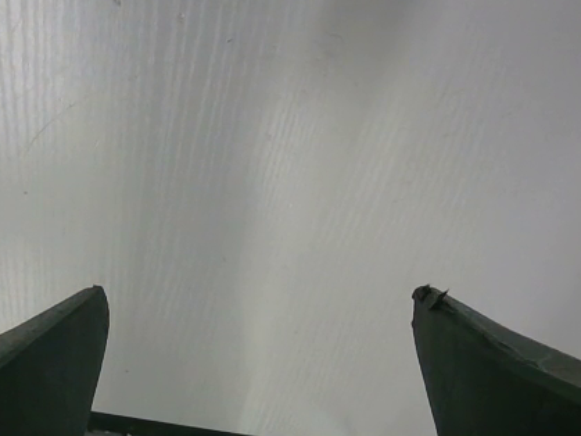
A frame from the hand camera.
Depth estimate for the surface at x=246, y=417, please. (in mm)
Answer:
about 346 mm
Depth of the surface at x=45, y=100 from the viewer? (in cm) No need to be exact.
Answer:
about 23 cm
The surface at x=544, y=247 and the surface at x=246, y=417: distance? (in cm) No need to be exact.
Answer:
about 21 cm
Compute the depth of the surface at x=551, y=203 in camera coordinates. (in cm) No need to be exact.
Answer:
about 27 cm
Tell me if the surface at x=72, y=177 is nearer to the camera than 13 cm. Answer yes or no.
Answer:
no
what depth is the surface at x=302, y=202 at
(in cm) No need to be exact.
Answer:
about 26 cm
